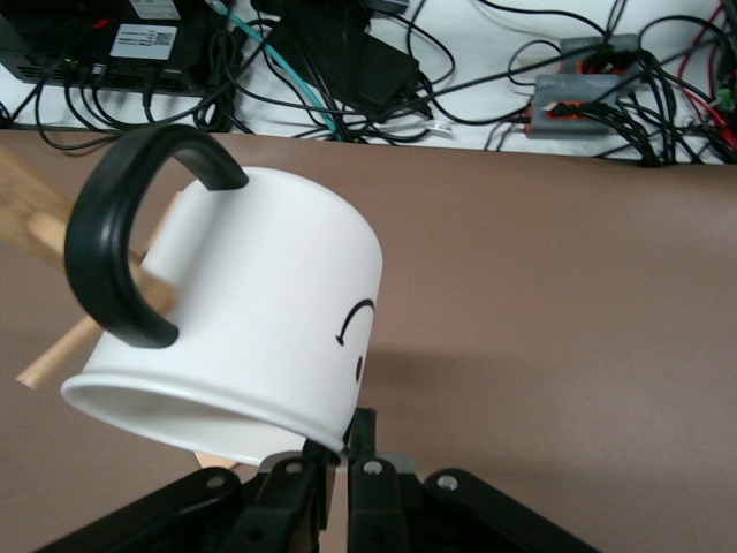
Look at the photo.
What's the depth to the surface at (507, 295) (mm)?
Approximately 465 mm
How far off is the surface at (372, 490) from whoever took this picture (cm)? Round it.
Approximately 11 cm
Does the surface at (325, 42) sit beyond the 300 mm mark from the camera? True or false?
True
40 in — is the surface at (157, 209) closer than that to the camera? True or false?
True
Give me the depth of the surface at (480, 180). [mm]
Approximately 507 mm
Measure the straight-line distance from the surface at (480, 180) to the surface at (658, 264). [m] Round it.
Approximately 0.21 m
